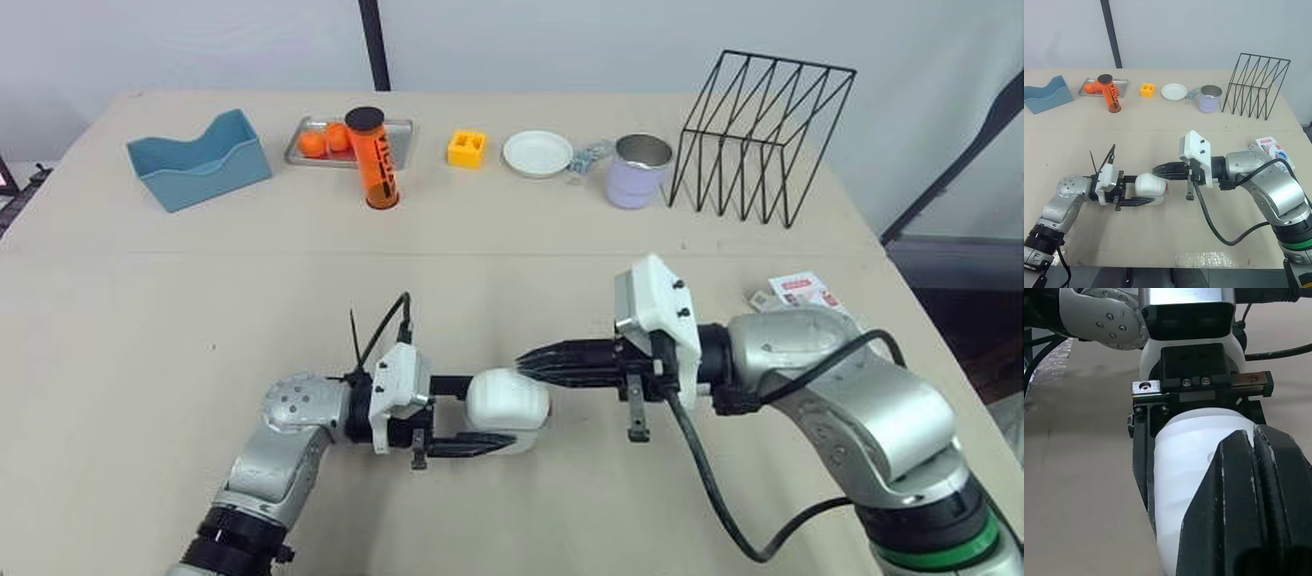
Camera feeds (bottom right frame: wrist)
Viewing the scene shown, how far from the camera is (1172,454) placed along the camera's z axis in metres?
0.133

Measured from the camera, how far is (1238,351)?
0.665 ft

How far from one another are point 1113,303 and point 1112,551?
0.522 feet

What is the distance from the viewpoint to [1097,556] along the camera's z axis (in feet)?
0.708

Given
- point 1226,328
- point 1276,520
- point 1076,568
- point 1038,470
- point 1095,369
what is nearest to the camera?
point 1276,520

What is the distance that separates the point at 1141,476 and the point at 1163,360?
6.4 centimetres

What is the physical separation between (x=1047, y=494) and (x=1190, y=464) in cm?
15.5

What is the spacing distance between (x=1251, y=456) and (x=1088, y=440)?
0.715 feet

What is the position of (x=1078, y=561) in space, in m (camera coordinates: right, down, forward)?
(-0.051, 0.074, 0.216)

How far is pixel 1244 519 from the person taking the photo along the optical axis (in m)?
0.062

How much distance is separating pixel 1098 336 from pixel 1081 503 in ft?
0.391

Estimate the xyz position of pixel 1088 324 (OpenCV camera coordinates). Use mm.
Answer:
(-57, -78, 256)

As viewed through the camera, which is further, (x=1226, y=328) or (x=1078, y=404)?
(x=1078, y=404)

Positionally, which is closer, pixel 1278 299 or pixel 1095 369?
pixel 1278 299

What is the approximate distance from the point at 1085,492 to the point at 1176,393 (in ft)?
0.344

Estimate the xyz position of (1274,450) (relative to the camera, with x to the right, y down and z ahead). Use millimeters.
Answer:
(23, 4, 73)

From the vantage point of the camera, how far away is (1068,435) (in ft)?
0.931

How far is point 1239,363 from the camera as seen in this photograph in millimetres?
206

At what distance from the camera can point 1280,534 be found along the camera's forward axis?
0.197 ft

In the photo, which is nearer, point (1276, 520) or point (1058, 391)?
point (1276, 520)

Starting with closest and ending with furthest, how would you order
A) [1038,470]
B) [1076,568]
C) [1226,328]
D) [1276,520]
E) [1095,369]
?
[1276,520], [1226,328], [1076,568], [1038,470], [1095,369]

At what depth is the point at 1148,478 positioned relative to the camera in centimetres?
16.5

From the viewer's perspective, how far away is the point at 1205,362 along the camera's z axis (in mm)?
186
